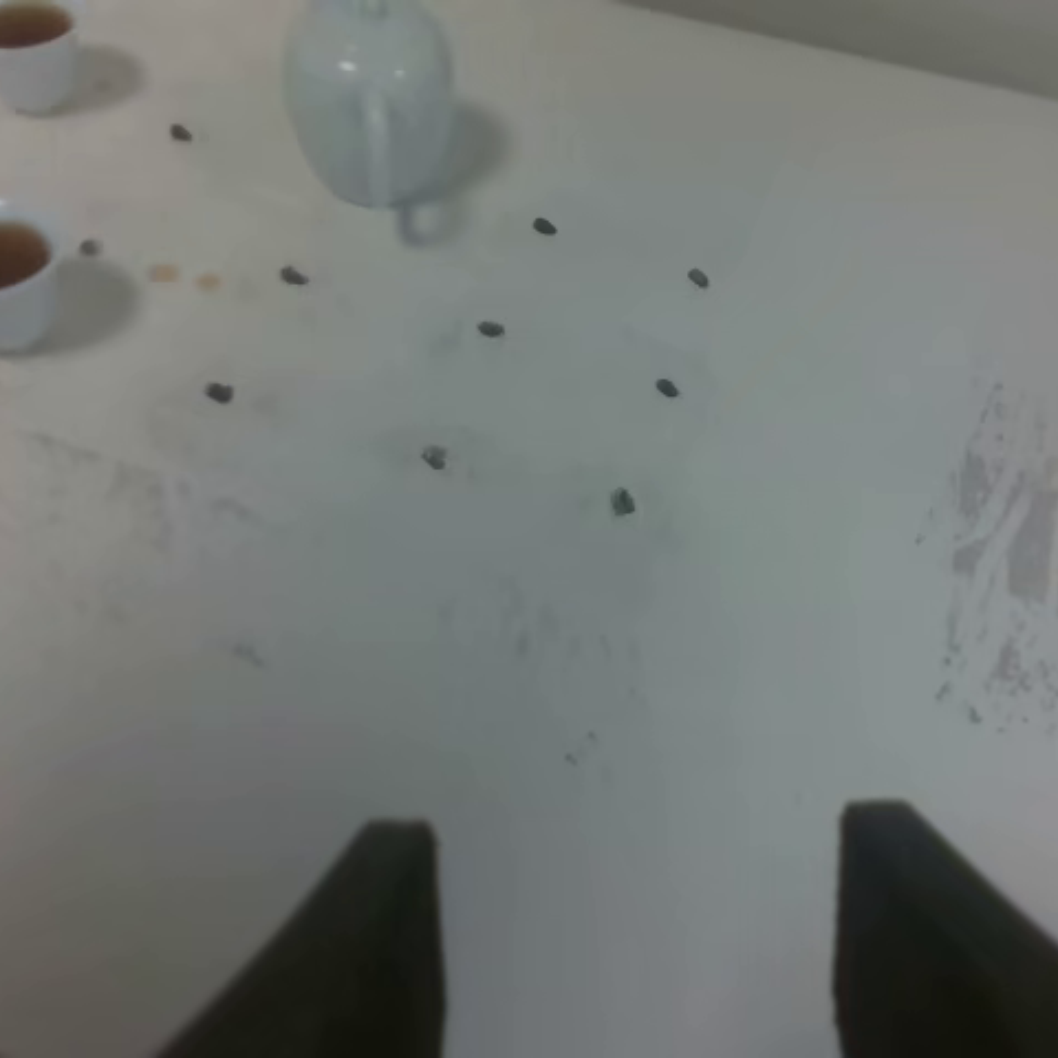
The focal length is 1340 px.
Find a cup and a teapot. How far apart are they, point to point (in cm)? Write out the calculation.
Cup: at (9, 318), depth ≈ 48.5 cm
Teapot: at (366, 60), depth ≈ 52.3 cm
Offset across the image ≈ 16.1 cm
Depth offset = 52.3 − 48.5 = 3.8 cm
Distance = √(offset across the image² + depth offset²) = √(16.1² + 3.8²) = 16.5 cm
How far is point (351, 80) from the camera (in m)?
0.52
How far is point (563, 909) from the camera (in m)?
0.38
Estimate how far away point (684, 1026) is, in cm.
36.5
